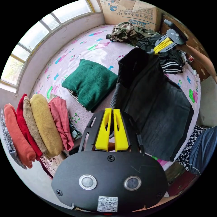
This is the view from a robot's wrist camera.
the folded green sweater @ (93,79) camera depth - 33.1 cm.
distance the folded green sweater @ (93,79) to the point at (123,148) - 36.4 cm.
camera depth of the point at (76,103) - 43.3 cm.
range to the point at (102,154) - 5.0 cm.
